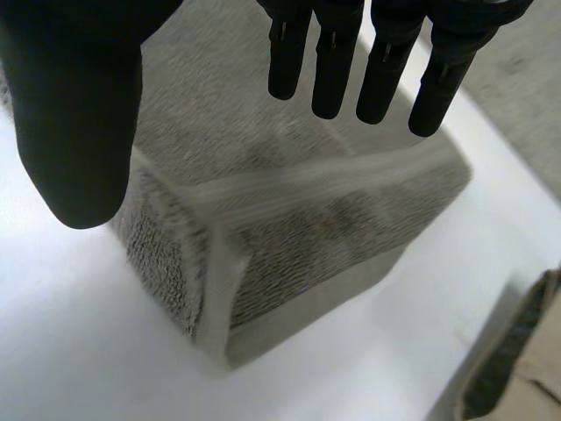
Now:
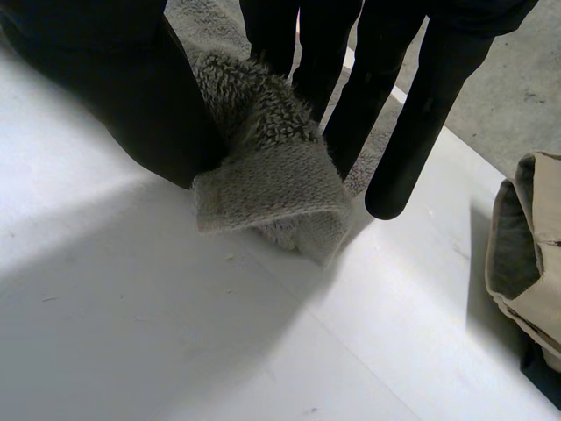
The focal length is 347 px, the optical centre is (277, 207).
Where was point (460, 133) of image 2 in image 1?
[547, 181]
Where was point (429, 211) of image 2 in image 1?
[445, 285]
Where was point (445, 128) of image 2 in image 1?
[529, 172]
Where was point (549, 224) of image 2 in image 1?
[541, 353]
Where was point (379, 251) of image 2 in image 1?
[359, 326]
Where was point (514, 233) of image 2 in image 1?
[529, 335]
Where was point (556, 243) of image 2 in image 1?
[529, 381]
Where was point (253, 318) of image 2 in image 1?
[203, 376]
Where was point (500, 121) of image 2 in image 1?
out of view
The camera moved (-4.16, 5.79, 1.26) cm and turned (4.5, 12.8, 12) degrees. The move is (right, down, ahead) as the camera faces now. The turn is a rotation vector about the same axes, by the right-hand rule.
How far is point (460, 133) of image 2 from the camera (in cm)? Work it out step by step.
In image 1: (547, 181)
Lens distortion: small
With the camera's turn undone = (547, 181) rotated by (-4.5, -12.8, -12) degrees = (432, 169)
Parallax in y = 169 - 133 = 36 px
Pixels from centre = 169 - 207 = -38 px
Depth = (focal length × move down - pixels from centre × move ahead) / parallax = (347 × 5.79 - (-38) × 1.26) / 36 = (2009.13 - (-47.88)) / 36 = 2057.01 / 36 = 57.1 cm
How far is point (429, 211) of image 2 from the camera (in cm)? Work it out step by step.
In image 1: (445, 285)
Lens distortion: small
With the camera's turn undone = (445, 285) rotated by (-4.5, -12.8, -12) degrees = (374, 280)
Parallax in y = 280 - 211 = 69 px
Pixels from centre = 280 - 207 = 73 px
Depth = (focal length × move down - pixels from centre × move ahead) / parallax = (347 × 5.79 - 73 × 1.26) / 69 = (2009.13 - 91.98) / 69 = 1917.15 / 69 = 27.8 cm
